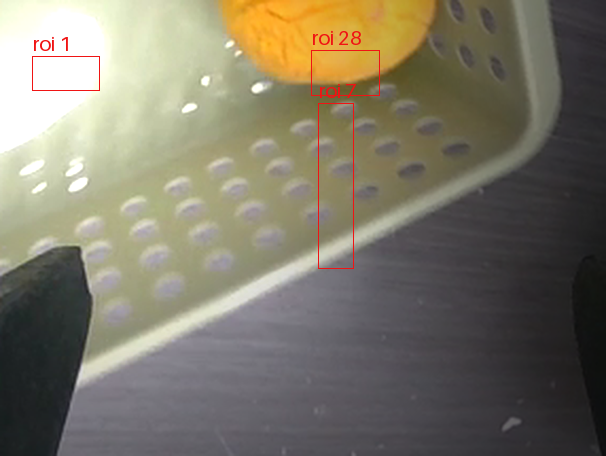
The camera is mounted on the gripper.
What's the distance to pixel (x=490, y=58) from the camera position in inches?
9.1 inches
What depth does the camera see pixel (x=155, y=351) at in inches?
12.4 inches
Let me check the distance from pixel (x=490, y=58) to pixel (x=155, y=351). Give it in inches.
6.5 inches
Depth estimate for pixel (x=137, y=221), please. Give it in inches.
10.1 inches
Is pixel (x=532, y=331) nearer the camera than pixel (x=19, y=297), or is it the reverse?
Pixel (x=19, y=297)
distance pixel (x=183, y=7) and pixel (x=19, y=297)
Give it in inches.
6.3 inches
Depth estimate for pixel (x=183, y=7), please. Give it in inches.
10.2 inches
